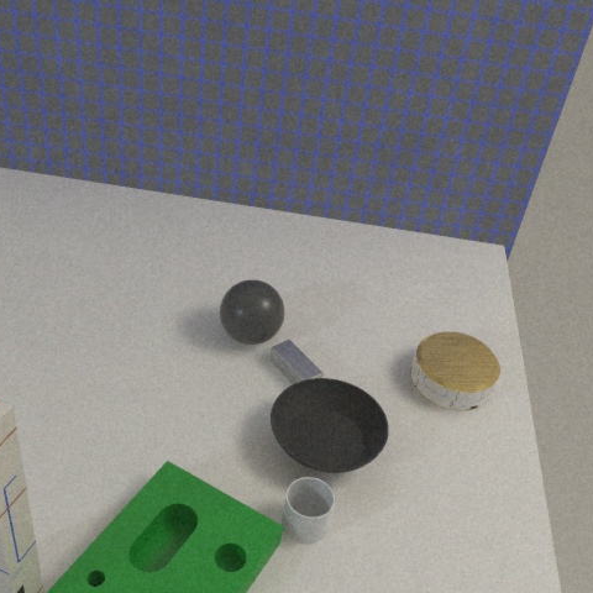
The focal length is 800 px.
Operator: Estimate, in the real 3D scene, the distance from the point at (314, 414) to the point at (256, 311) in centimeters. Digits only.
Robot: 11.5
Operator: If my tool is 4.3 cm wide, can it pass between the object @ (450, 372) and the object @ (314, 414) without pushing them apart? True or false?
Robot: True.
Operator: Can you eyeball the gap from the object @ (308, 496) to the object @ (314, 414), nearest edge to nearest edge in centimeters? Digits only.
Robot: 1.5
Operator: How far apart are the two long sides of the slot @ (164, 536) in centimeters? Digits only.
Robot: 3.3
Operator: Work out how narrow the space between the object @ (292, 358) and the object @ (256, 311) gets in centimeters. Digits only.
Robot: 0.9
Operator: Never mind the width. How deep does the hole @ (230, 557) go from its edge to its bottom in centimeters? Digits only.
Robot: 1.8
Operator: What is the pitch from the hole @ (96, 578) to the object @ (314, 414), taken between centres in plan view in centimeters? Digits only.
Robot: 24.1
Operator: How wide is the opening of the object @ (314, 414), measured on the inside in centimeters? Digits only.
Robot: 10.4
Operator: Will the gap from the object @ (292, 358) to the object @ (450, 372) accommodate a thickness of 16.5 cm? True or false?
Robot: False.
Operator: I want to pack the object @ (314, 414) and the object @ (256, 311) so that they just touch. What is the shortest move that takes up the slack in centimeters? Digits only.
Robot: 7.0
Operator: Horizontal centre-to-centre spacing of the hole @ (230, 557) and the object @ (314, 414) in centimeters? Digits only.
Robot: 16.0
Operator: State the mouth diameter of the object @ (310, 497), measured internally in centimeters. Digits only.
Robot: 3.8
